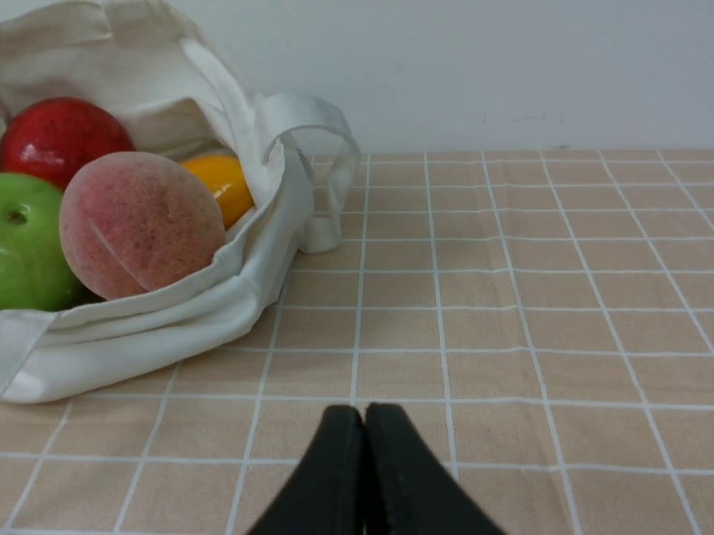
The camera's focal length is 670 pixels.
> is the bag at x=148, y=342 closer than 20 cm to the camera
Nope
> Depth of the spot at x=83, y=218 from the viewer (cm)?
31.3 cm
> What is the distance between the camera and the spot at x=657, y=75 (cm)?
56.9 cm
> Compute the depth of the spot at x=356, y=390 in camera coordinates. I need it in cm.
36.0 cm
